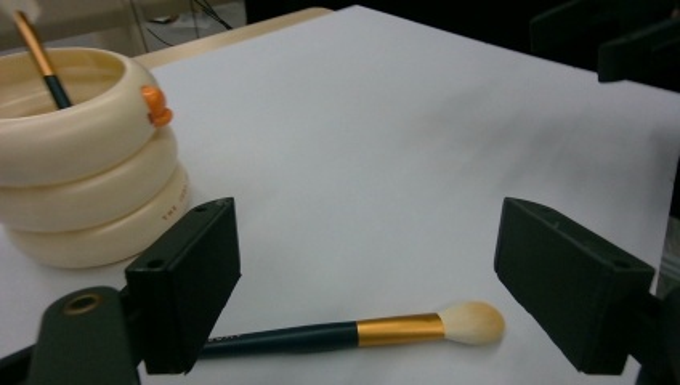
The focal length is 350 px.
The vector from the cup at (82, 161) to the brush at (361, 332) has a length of 15.8 cm.
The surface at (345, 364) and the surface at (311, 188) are 13.5 cm apart.
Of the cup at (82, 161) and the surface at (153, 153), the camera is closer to the cup at (82, 161).
